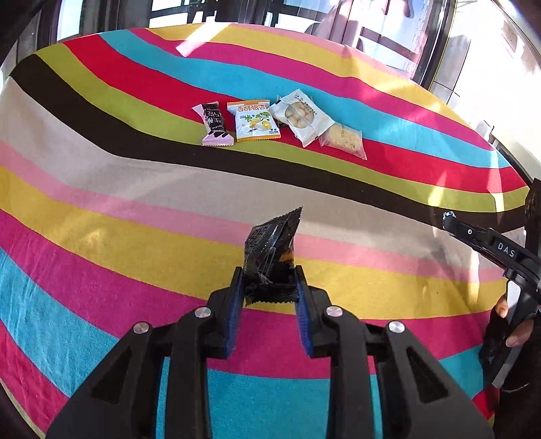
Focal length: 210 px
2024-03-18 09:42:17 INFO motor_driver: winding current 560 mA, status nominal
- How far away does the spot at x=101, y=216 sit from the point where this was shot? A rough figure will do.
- 0.14 m.
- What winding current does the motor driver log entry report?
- 560 mA
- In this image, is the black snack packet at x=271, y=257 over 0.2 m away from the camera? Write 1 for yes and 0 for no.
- 0
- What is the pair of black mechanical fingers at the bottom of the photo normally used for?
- It is normally used for grasping and holding objects.
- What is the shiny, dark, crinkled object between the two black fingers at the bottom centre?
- It is a small black packet.
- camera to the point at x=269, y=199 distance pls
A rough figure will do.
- 0.19 m.
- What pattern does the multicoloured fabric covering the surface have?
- Stripes
